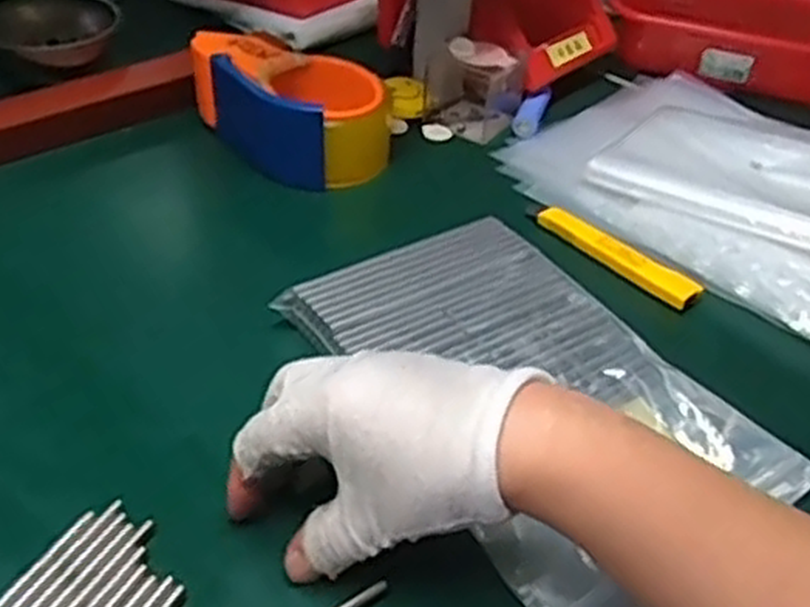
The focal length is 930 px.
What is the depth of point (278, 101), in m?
0.612
